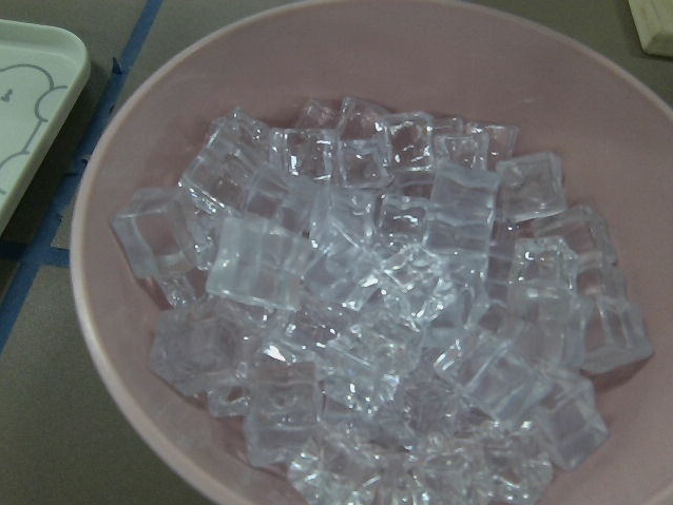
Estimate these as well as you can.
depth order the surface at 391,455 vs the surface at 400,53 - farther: surface at 400,53
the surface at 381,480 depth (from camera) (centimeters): 14.6
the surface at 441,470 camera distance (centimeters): 15.0
